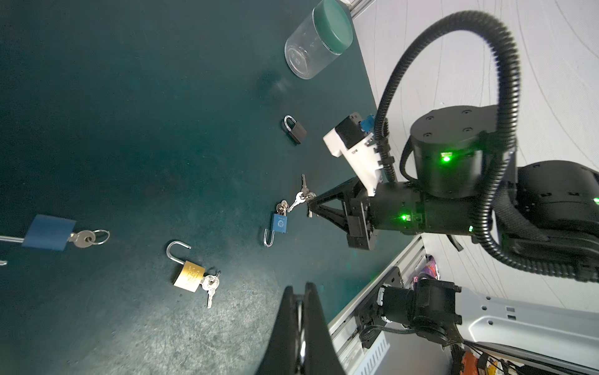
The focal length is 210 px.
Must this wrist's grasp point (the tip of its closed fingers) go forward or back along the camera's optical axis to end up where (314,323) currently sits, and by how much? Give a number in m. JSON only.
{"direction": "back", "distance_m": 0.021}

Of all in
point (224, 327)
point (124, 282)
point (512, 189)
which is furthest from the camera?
point (224, 327)

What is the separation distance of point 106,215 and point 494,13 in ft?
2.672

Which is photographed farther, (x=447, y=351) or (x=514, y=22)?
(x=447, y=351)

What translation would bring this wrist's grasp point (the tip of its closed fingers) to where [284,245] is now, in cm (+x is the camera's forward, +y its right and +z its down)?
(23.7, -1.7, 4.5)

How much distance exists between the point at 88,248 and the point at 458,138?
0.329m

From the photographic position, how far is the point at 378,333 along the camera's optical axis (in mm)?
420

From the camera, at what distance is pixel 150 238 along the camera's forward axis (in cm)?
22.3

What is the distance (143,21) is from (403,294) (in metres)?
0.592

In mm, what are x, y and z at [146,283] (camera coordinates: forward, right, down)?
(213, -151, 99)

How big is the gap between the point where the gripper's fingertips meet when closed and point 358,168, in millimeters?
184

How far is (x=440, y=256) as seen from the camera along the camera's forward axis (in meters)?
0.654

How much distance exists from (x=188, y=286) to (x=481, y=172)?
29.3 cm

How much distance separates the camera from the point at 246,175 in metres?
0.312

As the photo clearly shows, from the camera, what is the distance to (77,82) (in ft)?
0.688

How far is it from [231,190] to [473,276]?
71.6 cm

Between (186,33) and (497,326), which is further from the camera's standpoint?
(497,326)

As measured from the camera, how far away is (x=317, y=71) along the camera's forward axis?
42.3 centimetres

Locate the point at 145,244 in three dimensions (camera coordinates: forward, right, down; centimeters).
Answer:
(21.9, -15.7, 6.3)

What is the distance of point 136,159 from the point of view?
0.750 feet

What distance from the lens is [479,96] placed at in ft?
1.738

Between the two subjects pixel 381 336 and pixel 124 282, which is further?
pixel 381 336

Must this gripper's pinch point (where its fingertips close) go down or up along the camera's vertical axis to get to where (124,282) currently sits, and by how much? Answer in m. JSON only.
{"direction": "down", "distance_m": 0.042}

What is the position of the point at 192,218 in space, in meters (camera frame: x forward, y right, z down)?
(0.254, -0.124, 0.044)

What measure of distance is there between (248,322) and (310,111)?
36.2cm

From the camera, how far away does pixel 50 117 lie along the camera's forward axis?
19.3cm

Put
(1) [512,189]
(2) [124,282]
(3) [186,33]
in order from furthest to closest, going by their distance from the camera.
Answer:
(3) [186,33] → (2) [124,282] → (1) [512,189]
